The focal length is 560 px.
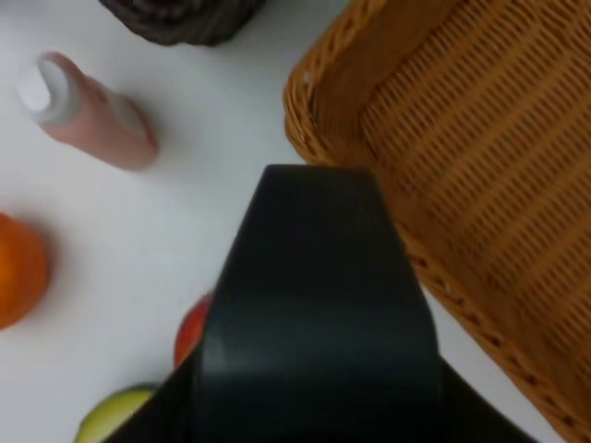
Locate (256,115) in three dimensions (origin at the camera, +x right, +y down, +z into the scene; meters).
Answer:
(-0.027, -0.070, 0.369)

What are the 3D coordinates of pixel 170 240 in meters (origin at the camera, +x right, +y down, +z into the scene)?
(-0.083, 0.011, 0.368)

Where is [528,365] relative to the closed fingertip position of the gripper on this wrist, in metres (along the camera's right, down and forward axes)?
(0.108, 0.039, 0.152)

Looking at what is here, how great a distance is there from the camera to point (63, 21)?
1.225 feet

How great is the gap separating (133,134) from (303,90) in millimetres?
119

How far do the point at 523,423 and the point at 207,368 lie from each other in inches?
13.14

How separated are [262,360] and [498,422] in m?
0.04

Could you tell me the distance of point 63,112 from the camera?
0.949ft

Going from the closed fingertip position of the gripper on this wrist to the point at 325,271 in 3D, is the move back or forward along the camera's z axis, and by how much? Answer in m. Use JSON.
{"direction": "back", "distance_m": 0.025}

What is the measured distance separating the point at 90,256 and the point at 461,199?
23.7 cm

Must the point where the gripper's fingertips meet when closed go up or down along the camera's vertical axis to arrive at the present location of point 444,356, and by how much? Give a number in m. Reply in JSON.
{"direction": "down", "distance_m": 0.056}

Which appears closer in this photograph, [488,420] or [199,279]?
[488,420]

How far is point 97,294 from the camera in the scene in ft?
1.21

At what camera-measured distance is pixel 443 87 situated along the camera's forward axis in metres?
0.34

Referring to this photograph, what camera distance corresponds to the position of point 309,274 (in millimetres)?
94

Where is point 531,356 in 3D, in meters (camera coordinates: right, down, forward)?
(0.119, 0.068, 0.290)

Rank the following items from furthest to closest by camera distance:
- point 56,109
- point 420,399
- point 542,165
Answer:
point 542,165 → point 56,109 → point 420,399

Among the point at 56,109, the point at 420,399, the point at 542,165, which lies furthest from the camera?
the point at 542,165

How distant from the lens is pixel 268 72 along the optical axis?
369mm

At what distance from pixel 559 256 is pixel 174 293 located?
0.24 m

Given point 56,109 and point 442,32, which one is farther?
point 442,32

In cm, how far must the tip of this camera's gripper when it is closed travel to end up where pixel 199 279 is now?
25.5

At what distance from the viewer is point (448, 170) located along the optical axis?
340 mm

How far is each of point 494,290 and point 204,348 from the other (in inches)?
11.05

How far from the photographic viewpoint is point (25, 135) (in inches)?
14.66

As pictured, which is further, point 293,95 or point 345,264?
point 293,95

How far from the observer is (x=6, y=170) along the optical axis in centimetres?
37.2
